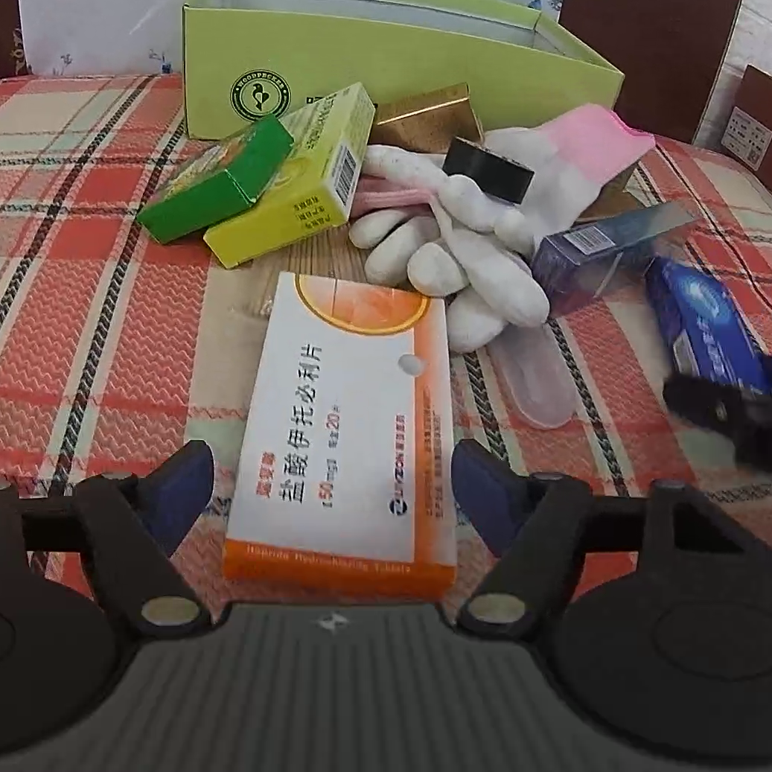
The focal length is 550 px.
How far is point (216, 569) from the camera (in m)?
0.148
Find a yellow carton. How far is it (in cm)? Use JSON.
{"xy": [308, 199], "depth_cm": 21.7}
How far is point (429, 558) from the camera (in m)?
0.139
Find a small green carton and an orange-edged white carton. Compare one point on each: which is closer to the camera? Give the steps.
Small green carton: at (217, 185), depth ≈ 22.5 cm
Orange-edged white carton: at (341, 501), depth ≈ 15.0 cm
Depths: 15.0 < 22.5
Answer: orange-edged white carton
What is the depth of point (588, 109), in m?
0.287
